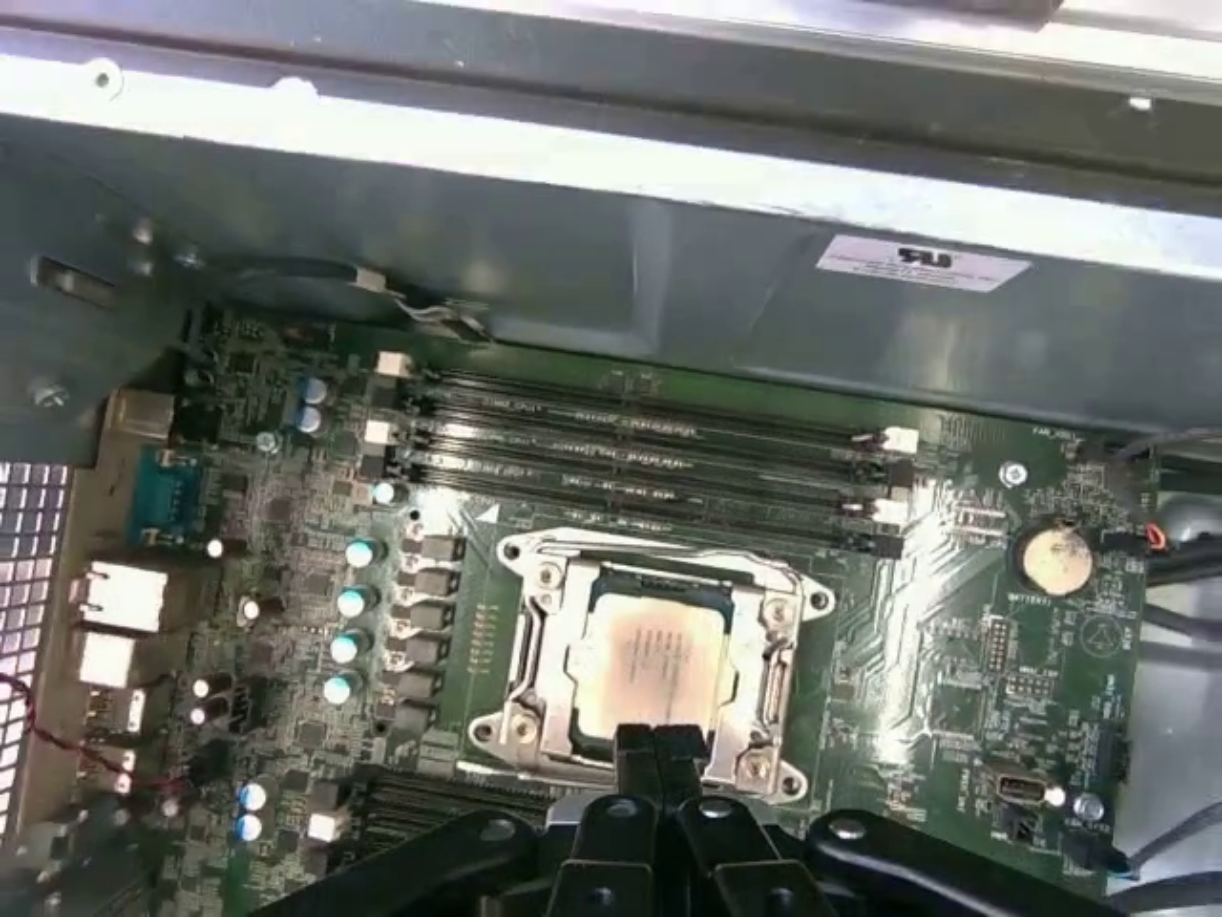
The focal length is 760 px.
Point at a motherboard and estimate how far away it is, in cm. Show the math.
Pixel: (485, 554)
Edges: (199, 613), (1142, 589)
Size in the image = sqrt((1142 - 199)^2 + (613 - 589)^2) = 943 px
Physical size: about 29.1 cm
Depth = focal length * physical size / size in the image = 760 * 29.1 / 943 = 23.5 cm
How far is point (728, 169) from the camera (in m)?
0.085
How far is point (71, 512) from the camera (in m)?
0.206
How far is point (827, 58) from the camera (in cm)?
8.3
